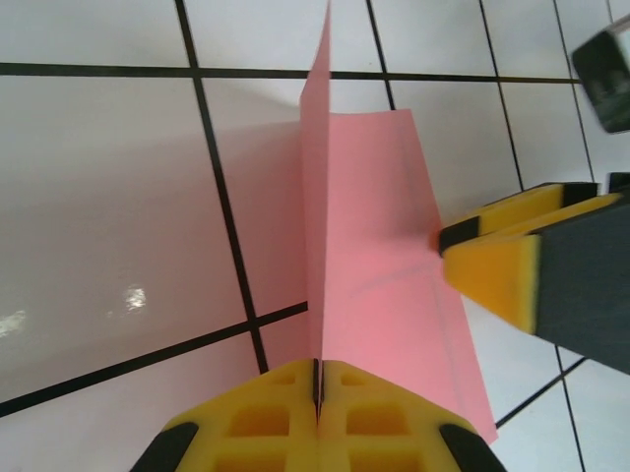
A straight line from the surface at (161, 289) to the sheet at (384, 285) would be 101mm long.
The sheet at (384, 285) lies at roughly 187mm from the camera.
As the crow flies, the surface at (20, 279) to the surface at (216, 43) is 110mm.
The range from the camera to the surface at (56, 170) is 123mm.
